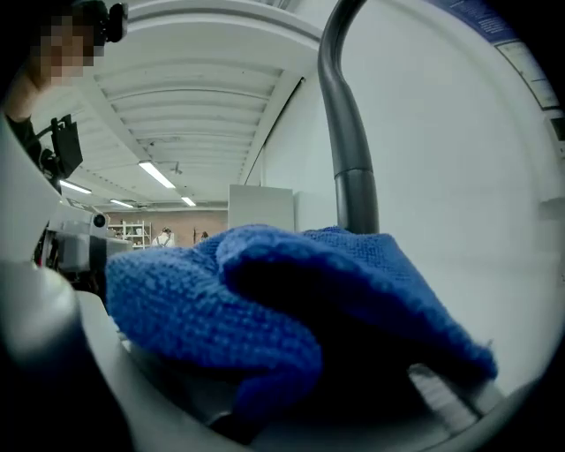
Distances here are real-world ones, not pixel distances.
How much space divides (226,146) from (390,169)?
215.0cm

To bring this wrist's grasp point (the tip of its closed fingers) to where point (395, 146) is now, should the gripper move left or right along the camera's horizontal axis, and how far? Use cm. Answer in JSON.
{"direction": "right", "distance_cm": 38.3}

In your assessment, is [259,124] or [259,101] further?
[259,124]

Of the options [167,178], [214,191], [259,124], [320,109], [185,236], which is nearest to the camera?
[320,109]

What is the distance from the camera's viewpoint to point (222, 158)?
2109 mm

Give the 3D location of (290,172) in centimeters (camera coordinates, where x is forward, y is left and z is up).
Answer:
(98.0, -6.4, 39.6)

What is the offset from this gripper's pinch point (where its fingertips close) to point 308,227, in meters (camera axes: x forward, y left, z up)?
(0.674, -0.161, 0.035)

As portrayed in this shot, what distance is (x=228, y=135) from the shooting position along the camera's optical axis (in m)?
1.566

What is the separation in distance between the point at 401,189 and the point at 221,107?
171.0 cm

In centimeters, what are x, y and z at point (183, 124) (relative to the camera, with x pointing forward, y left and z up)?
(116.1, 120.4, 121.7)

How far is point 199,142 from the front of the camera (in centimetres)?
158.0

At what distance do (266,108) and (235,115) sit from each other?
36.9 centimetres

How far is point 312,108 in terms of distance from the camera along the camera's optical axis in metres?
0.671

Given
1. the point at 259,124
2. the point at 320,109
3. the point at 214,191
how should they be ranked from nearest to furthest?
the point at 320,109 → the point at 259,124 → the point at 214,191

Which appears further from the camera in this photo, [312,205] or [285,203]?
[285,203]

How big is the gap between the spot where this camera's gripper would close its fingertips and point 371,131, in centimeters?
60.7

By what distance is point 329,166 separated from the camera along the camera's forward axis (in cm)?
60.1

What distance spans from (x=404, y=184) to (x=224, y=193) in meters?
4.454

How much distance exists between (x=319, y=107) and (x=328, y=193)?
543 millimetres

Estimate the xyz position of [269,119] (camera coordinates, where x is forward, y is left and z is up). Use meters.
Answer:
(1.207, 0.137, 1.119)

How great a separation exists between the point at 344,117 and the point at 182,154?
258.2 centimetres

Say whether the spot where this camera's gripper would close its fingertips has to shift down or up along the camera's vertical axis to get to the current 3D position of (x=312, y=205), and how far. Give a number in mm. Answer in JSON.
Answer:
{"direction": "up", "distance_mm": 161}

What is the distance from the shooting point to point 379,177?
1.308ft

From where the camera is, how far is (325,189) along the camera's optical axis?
642 mm

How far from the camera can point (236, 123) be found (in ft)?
4.452

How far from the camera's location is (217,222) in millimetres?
4861

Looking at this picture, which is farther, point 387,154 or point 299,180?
point 299,180
